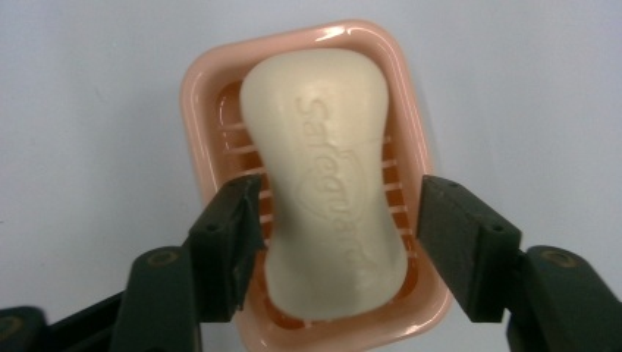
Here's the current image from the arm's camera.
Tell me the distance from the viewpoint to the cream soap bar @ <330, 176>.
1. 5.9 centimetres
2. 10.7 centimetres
2

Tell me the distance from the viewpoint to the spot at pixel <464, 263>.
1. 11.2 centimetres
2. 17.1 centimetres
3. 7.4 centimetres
3

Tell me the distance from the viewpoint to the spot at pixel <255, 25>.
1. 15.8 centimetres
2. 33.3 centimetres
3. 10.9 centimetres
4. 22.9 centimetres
1

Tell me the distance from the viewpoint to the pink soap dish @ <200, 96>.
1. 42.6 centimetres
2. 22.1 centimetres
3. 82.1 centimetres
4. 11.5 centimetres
4

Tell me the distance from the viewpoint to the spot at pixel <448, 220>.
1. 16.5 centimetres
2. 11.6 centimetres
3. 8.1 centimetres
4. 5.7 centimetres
3

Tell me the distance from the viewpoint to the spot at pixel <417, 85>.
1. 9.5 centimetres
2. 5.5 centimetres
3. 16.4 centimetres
3

